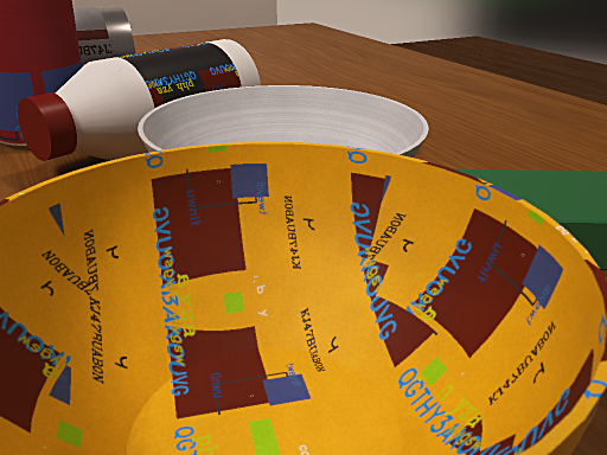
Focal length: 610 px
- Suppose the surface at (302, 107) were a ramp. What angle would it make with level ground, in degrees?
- Around 61 degrees.
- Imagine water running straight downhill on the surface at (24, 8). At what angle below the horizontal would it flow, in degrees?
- Around 90 degrees.
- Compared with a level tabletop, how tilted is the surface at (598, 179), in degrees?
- Around 0 degrees.
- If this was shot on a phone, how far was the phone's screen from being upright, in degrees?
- Around 27 degrees.
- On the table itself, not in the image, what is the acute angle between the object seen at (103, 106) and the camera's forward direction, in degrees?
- Around 41 degrees.
